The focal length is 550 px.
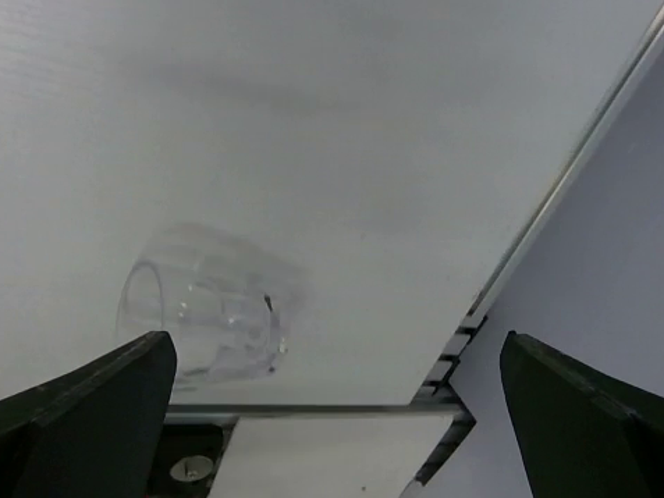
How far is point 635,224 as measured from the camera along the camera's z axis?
1.104 feet

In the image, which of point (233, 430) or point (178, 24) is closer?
point (178, 24)

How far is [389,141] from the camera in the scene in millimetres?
270

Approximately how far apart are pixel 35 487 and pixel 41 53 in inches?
6.90

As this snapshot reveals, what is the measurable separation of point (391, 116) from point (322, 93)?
0.037 m

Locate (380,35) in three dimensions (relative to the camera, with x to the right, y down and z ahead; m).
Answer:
(0.021, -0.092, 0.237)

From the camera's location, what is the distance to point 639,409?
8.5cm

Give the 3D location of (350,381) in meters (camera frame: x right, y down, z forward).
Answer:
(0.013, 0.092, 0.377)

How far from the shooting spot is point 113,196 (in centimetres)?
24.6

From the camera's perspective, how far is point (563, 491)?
103 millimetres

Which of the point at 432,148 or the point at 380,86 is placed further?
the point at 432,148

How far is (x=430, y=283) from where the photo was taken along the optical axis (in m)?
0.340

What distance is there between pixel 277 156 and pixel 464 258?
141 mm

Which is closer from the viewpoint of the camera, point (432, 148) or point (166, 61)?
point (166, 61)

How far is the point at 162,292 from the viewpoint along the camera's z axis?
0.285 meters

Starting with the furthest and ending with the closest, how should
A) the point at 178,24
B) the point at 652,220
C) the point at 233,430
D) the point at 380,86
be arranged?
1. the point at 233,430
2. the point at 652,220
3. the point at 380,86
4. the point at 178,24

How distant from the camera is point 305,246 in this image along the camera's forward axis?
294 mm

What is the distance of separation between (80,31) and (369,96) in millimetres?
121

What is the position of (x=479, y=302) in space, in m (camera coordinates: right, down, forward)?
(0.106, 0.039, 0.394)

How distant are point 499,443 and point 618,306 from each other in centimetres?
14.6

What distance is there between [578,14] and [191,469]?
355 mm

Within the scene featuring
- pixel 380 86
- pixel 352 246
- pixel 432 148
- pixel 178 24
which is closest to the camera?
pixel 178 24

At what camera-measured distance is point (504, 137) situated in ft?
0.947
